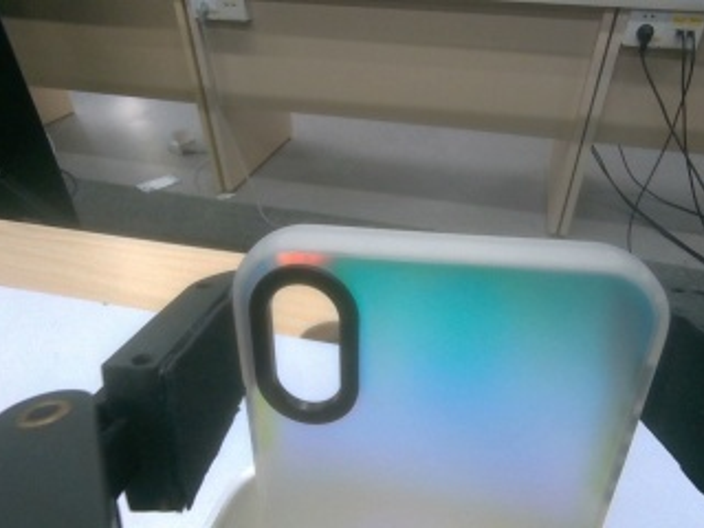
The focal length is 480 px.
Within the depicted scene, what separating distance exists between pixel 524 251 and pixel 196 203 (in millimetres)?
1808

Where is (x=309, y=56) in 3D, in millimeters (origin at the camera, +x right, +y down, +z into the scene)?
(-126, -627, 1452)

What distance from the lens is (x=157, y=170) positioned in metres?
1.980

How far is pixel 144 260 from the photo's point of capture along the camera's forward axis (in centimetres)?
40.0

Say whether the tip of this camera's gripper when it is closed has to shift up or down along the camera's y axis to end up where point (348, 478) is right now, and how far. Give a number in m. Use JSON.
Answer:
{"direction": "down", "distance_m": 0.030}

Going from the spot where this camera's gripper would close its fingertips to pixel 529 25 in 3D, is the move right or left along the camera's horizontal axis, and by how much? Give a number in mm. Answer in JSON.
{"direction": "right", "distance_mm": 457}

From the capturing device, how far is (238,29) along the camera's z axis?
1454 millimetres

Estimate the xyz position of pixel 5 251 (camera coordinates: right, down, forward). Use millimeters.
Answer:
(-286, -10, 416)

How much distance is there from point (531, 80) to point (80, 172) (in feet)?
5.664

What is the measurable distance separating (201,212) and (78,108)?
135.0 cm

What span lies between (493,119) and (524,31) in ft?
0.840

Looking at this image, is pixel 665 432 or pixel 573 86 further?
pixel 573 86

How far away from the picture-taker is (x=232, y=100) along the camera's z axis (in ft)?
5.287

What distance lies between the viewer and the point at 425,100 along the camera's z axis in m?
1.442

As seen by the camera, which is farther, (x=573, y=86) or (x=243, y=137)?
(x=243, y=137)

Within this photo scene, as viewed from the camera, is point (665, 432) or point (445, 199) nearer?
point (665, 432)

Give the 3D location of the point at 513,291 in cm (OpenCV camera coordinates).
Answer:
(2.2, 0.4, 6.4)

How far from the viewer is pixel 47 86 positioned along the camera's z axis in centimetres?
176.2

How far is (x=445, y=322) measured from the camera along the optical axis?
0.222 feet

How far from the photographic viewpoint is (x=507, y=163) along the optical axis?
199.1 cm

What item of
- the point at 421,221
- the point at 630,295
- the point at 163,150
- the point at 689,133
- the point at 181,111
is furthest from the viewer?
the point at 181,111

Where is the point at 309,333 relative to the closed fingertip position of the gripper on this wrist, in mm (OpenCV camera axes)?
(-44, 38, 202)

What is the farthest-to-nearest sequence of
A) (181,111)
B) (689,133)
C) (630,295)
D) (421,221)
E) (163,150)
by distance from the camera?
(181,111) > (163,150) > (421,221) > (689,133) > (630,295)

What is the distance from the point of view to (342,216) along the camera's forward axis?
167.2 centimetres

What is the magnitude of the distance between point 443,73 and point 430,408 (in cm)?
145.1

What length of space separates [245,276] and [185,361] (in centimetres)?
1.6

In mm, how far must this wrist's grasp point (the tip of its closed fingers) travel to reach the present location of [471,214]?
1626
